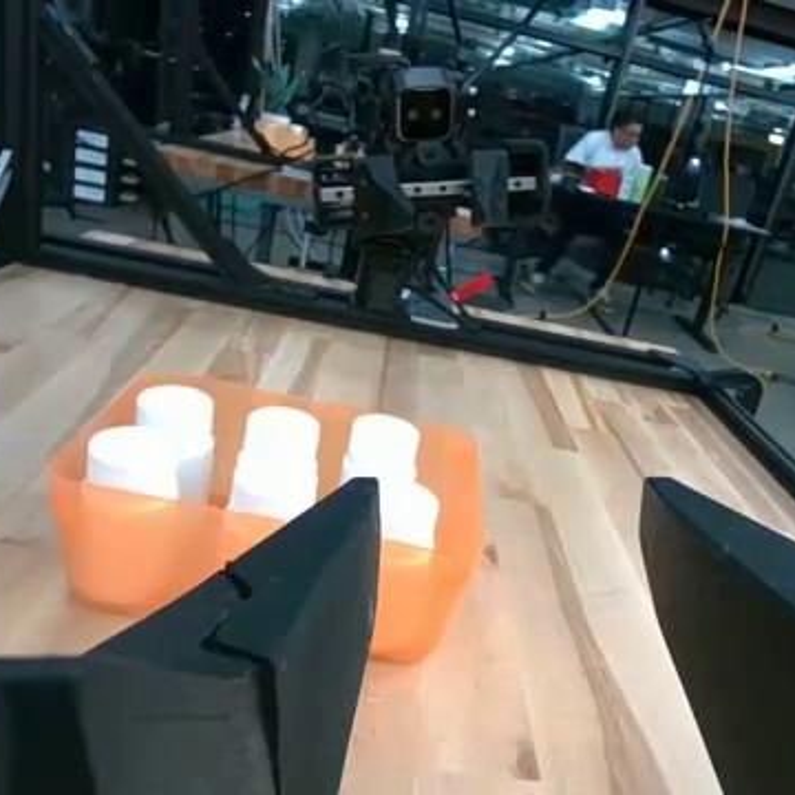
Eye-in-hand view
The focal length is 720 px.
### vertical gripper-frame offset to the orange basket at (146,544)?
In the gripper frame, the vertical correction needed to align with the orange basket is 10.4 cm down.

### How far forward along the gripper's pointing direction does the orange basket sit relative to the gripper's fingertips?
The along-axis distance from the fingertips to the orange basket works out to 15.8 cm.

### What direction, left or right, puts the gripper in line with the orange basket?
With respect to the fingers, the orange basket is located on the left.

